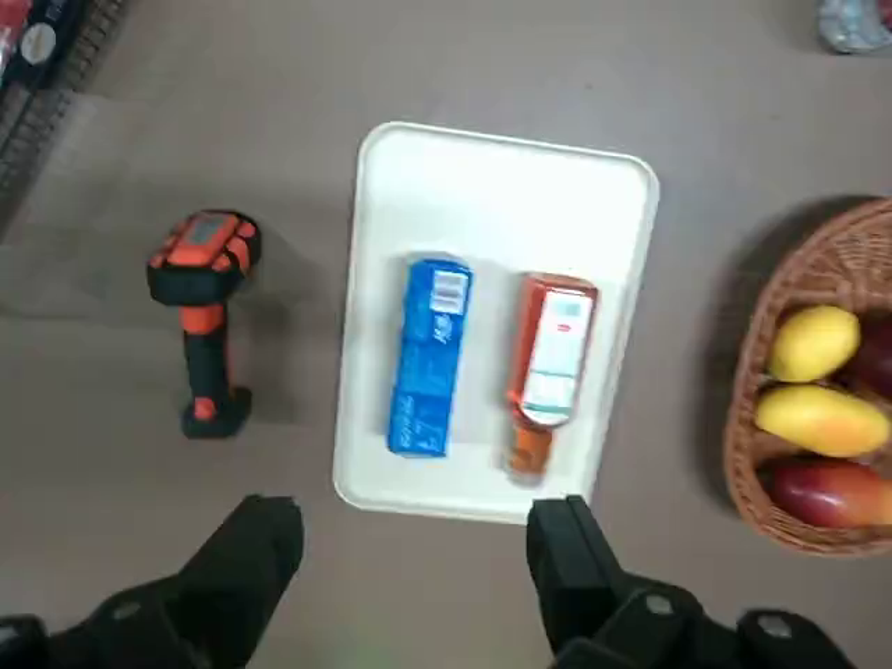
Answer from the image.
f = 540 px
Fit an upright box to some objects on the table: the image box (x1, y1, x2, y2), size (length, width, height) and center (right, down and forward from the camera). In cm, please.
1. orange black barcode scanner: [146, 210, 262, 438], [18.6, 6.3, 10.1], [-19.3, -0.9, 46.2] cm

